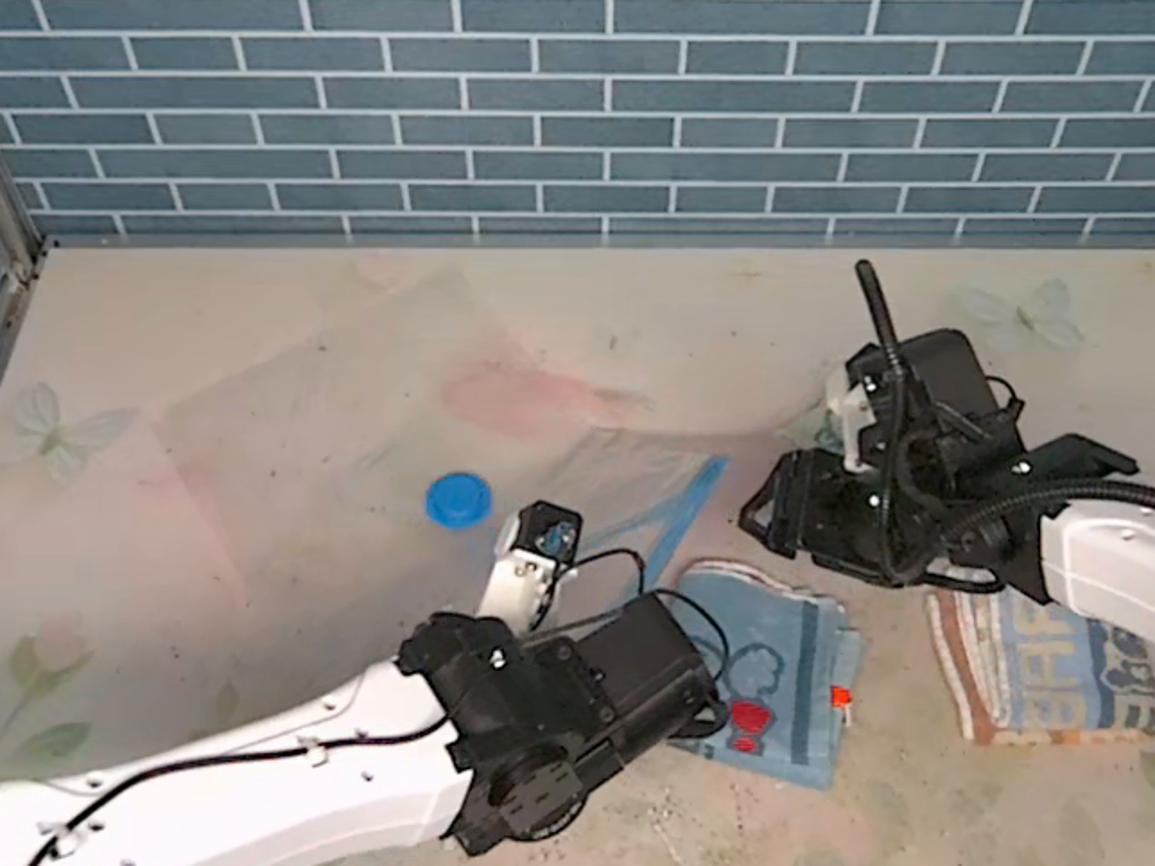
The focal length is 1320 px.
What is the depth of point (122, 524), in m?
1.047
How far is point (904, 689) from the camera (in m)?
0.955
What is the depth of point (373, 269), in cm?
122.3
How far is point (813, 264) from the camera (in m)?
1.238
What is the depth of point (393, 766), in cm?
51.7
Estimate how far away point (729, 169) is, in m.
1.210
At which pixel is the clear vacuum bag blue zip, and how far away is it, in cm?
(359, 492), 106.7 cm
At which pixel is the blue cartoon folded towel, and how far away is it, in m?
(786, 660), 0.946 m
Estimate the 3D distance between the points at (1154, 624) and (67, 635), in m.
0.750
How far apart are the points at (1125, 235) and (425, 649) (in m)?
0.953
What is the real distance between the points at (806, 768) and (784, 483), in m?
0.213
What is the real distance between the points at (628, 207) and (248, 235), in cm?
36.7
